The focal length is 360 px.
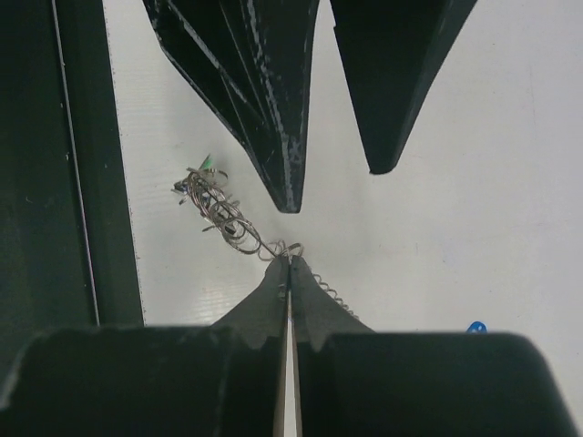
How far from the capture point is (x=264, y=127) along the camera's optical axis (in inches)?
4.63

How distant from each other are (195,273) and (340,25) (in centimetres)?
22.7

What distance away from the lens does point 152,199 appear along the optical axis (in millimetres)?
294

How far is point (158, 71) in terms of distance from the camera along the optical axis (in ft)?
0.97

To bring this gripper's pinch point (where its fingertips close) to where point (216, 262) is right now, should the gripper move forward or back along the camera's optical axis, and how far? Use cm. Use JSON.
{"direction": "forward", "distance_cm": 15.9}

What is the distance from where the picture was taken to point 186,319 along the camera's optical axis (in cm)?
30.2

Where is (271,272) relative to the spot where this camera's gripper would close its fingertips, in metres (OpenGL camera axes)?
(-0.006, 0.000, 0.026)

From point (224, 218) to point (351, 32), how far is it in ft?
0.66

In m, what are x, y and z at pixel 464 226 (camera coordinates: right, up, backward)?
(0.185, -0.003, -0.381)

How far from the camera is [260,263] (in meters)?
0.32

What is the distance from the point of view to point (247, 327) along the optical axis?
0.08m

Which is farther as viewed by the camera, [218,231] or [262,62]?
[218,231]

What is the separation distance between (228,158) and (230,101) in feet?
0.60

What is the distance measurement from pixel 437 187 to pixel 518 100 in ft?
0.49

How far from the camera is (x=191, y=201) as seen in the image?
0.30 meters

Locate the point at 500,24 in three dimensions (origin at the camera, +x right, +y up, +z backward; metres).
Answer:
(0.232, 0.222, -0.392)

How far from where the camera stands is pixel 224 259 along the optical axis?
31.1 cm

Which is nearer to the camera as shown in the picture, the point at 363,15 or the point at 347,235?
the point at 363,15

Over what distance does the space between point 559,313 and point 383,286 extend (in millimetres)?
243

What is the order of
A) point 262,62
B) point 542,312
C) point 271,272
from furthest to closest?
1. point 542,312
2. point 271,272
3. point 262,62

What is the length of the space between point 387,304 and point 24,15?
0.39 metres

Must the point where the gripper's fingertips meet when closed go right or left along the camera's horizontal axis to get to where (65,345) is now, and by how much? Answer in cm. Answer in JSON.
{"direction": "left", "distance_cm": 2.0}

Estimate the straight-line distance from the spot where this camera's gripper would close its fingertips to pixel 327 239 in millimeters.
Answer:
191

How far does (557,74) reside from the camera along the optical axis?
1.368 ft

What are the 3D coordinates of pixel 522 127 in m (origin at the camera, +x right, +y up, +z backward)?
(0.263, 0.109, -0.403)

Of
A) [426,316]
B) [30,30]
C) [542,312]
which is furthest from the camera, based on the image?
[542,312]

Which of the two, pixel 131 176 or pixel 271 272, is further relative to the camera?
pixel 131 176
